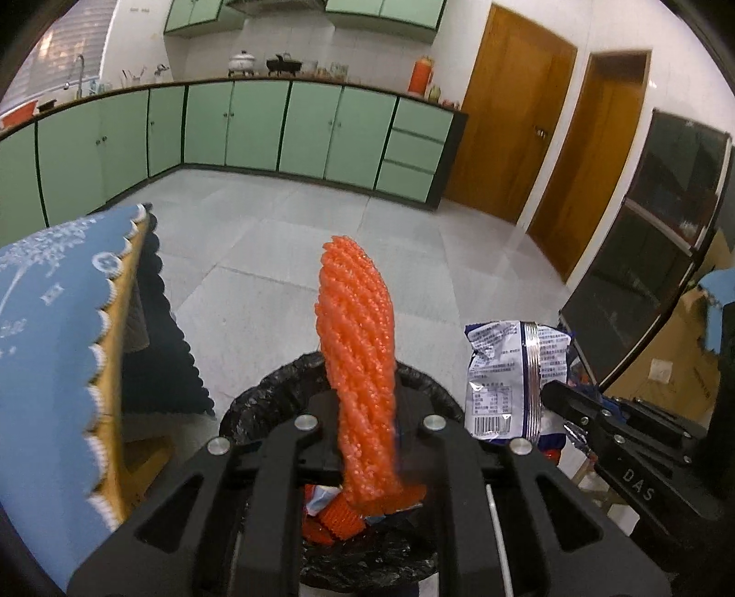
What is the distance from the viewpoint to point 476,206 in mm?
2427

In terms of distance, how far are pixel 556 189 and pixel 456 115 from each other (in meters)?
1.235

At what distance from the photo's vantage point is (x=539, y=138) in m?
1.910

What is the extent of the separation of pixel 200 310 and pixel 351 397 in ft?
2.924

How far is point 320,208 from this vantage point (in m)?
1.592

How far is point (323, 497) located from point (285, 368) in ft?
0.756

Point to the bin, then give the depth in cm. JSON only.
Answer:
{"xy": [257, 404], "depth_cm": 31.9}

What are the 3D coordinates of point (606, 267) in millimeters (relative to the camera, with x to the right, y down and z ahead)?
(1042, -151, 921)

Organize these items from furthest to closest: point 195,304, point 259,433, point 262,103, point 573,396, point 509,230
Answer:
point 509,230, point 262,103, point 195,304, point 259,433, point 573,396

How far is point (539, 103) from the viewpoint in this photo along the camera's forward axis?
169.5 cm

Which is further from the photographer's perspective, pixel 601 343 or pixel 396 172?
pixel 396 172

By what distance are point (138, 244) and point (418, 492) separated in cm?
31.9

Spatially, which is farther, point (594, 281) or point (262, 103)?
point (262, 103)

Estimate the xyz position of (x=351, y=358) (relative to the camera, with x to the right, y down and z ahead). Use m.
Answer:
(-0.007, 0.021, 0.104)

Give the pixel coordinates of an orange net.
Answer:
[355, 366]

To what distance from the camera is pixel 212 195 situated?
148.0 centimetres

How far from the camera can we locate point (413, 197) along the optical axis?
6.244 ft

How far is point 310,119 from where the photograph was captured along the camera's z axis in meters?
1.599

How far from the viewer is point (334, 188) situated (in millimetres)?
1915
